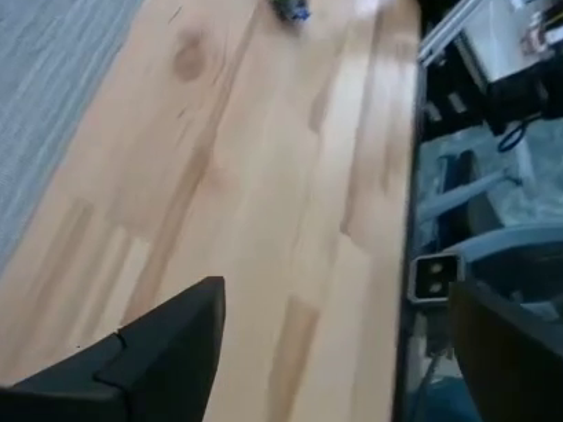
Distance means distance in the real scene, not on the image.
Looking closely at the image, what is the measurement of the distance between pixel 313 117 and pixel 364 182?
0.241ft

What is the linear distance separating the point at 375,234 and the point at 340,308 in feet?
0.278

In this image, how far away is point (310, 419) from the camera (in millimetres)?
261

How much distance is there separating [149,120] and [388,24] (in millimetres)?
365

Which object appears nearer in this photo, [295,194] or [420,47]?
[295,194]

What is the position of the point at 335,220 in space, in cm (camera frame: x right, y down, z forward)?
(4.0, 0.7, 32.7)

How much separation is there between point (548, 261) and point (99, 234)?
5.355 ft

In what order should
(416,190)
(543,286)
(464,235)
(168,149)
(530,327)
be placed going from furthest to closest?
1. (543,286)
2. (464,235)
3. (416,190)
4. (168,149)
5. (530,327)

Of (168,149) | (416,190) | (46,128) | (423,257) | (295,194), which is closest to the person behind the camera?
(46,128)

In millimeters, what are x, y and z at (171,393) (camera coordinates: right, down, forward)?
(-18, 30, 73)

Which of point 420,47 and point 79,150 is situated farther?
point 420,47

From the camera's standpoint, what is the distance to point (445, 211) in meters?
1.291

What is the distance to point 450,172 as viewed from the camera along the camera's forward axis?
142.5 centimetres

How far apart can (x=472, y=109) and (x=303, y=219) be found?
524 millimetres

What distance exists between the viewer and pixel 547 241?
1.262m

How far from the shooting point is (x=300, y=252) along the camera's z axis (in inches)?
11.42

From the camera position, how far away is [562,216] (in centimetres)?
194.3

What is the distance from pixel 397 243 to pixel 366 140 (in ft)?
0.314

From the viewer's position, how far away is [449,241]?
127.2 centimetres

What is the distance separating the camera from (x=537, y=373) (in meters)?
0.070

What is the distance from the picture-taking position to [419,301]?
0.361 metres

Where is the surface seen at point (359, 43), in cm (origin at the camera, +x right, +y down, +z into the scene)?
(7.5, -16.0, 42.7)

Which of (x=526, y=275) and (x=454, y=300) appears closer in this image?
(x=454, y=300)
